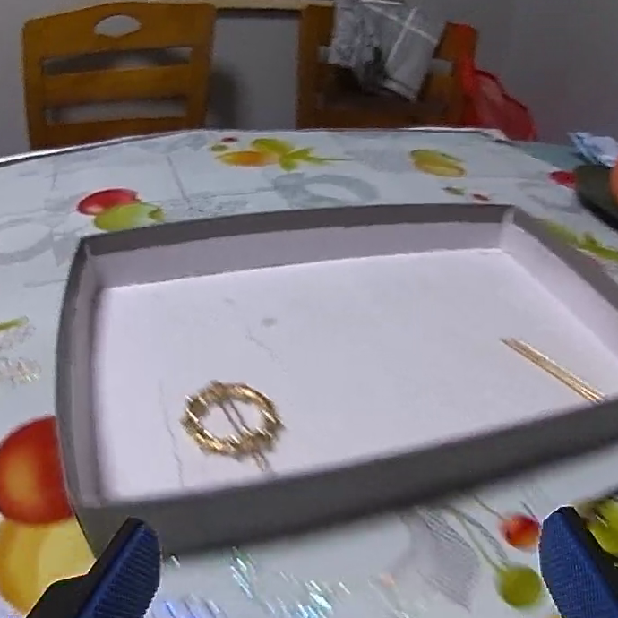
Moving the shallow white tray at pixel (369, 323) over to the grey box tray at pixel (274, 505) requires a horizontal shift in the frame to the left.
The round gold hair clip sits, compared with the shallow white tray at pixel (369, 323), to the left in the photo.
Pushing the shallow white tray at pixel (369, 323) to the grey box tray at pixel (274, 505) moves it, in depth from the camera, closer
